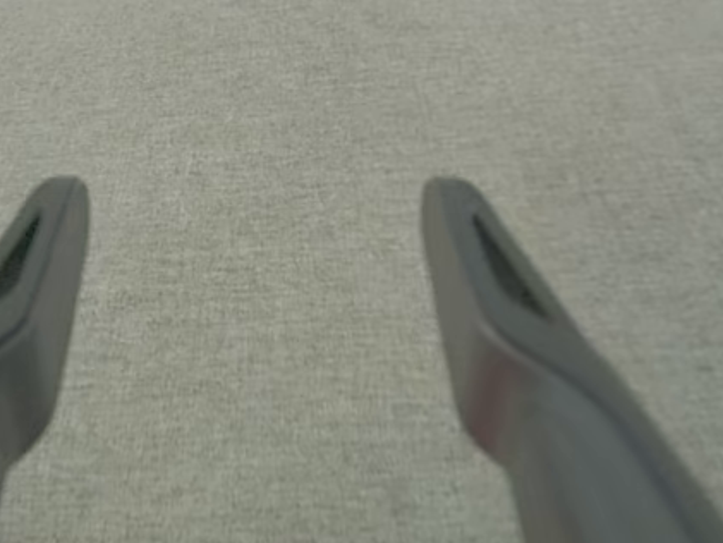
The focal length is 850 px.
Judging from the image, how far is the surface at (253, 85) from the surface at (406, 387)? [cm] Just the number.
13.9
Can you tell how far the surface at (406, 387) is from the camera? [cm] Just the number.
21.8
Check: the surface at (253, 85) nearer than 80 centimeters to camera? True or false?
True.
